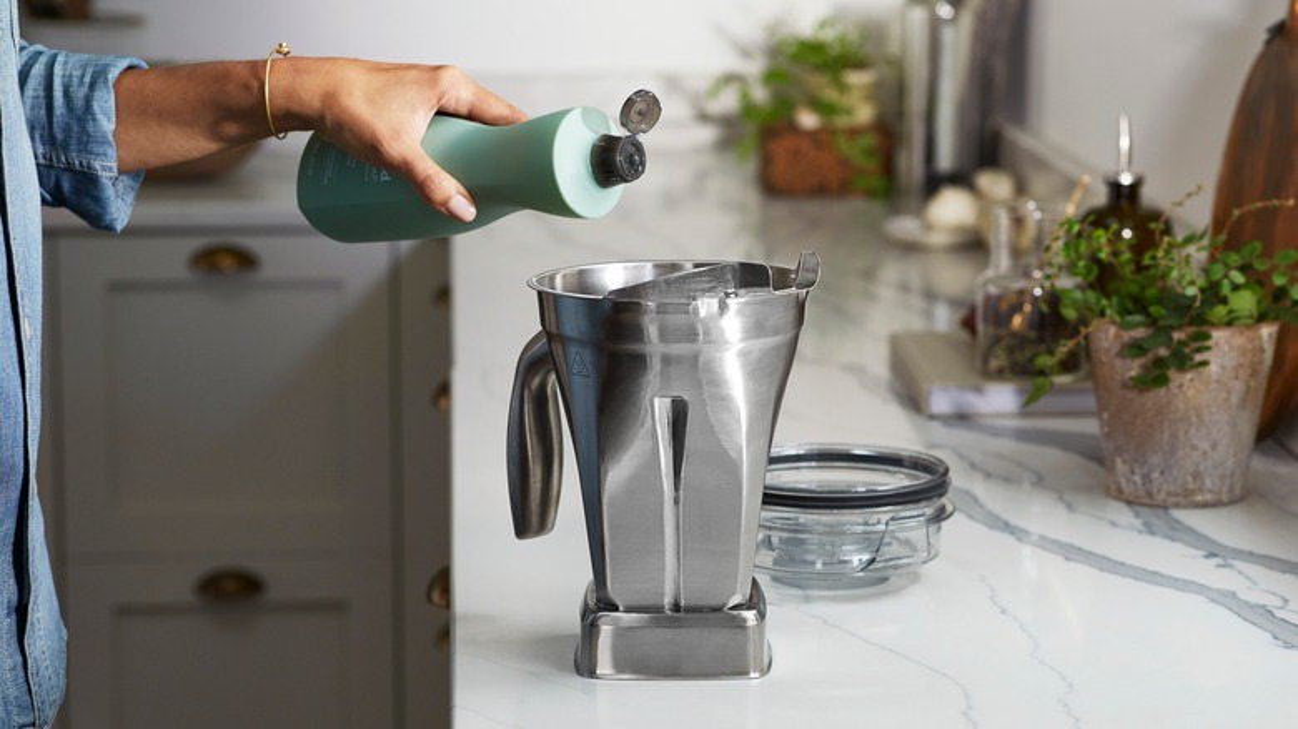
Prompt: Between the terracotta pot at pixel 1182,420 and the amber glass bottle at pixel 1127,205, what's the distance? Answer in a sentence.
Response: Measured in 3D, the distance from the terracotta pot at pixel 1182,420 to the amber glass bottle at pixel 1127,205 is 0.37 m.

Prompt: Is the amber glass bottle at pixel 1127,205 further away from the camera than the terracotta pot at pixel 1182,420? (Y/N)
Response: Y

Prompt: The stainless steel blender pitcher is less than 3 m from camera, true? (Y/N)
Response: Y

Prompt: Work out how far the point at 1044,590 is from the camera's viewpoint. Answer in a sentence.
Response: From where the picture was taken, the point at 1044,590 is about 1.81 m away.

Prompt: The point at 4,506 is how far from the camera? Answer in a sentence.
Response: Along the camera's viewing axis, the point at 4,506 is 1.83 m out.

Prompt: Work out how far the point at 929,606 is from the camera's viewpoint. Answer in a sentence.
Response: The point at 929,606 has a depth from the camera of 1.78 m.

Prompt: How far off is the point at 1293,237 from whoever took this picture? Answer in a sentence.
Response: The point at 1293,237 appears at a camera distance of 2.06 m.

